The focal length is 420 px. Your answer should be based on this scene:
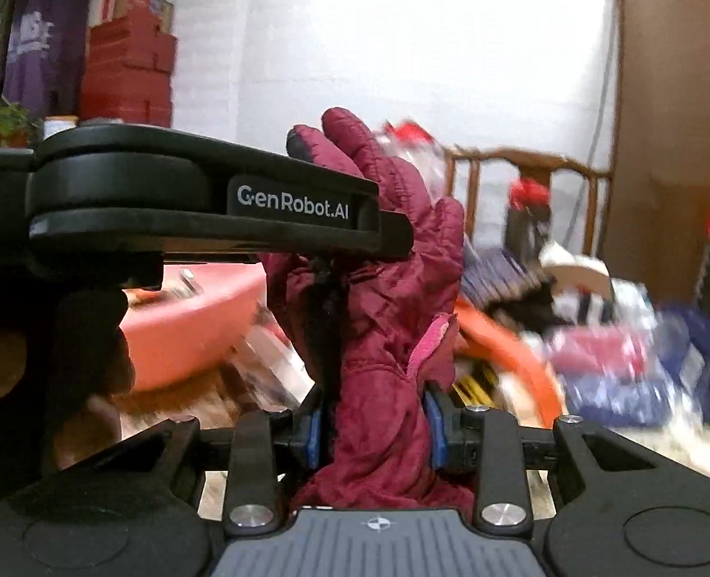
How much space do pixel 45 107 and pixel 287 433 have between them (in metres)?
1.848

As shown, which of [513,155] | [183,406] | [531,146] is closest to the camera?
[183,406]

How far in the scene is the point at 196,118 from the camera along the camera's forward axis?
163.4 centimetres

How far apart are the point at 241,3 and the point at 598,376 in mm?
1793

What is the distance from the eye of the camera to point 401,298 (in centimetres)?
12.0

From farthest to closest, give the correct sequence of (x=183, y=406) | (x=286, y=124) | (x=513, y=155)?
(x=286, y=124), (x=513, y=155), (x=183, y=406)

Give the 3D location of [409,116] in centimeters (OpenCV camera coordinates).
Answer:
(18.2, -58.9, 138.8)

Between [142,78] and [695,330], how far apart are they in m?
1.827

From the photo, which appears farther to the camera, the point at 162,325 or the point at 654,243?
the point at 654,243

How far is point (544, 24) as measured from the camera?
1.189 meters

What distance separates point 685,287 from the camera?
793mm

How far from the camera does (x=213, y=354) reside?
0.340 meters

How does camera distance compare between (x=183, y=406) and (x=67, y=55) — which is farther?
(x=67, y=55)

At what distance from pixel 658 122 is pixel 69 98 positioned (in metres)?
2.108

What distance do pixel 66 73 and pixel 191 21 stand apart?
0.627 meters

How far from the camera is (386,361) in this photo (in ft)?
0.365

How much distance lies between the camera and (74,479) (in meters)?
0.057

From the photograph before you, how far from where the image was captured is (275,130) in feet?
5.087

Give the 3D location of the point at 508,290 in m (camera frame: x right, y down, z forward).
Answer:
(0.118, 0.001, 0.317)

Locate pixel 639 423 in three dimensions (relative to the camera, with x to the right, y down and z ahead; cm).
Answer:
(22.6, 10.9, 27.8)

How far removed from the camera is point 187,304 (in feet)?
0.881

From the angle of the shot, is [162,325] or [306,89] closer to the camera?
[162,325]

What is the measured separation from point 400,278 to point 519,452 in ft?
0.207
